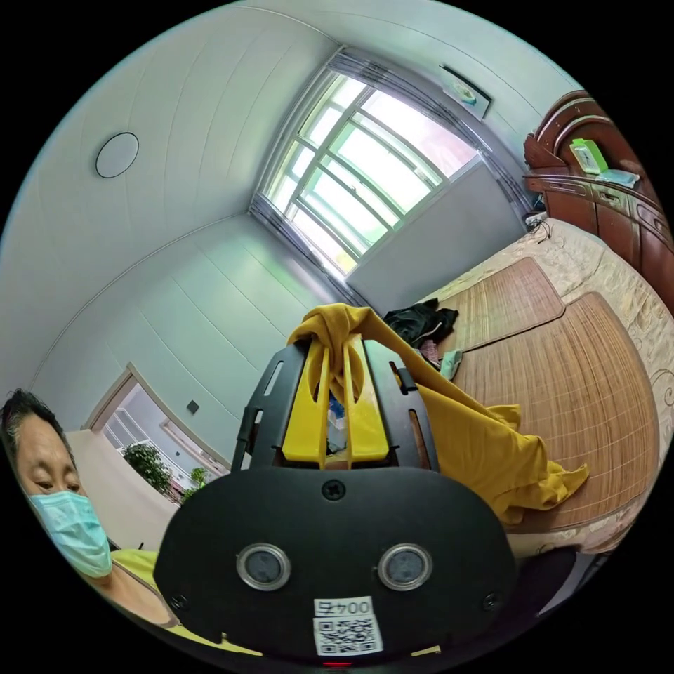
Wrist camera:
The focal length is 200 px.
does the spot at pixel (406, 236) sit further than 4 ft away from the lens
Yes
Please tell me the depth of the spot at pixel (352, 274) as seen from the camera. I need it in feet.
Approximately 10.7 ft
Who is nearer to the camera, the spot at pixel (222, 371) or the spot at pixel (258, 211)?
The spot at pixel (222, 371)
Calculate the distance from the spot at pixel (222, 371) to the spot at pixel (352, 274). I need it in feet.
Approximately 8.3 ft
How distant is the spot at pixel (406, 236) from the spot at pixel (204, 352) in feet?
Approximately 10.2 ft
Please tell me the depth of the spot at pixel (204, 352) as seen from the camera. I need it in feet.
Approximately 7.3 ft
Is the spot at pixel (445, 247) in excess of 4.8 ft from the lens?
Yes
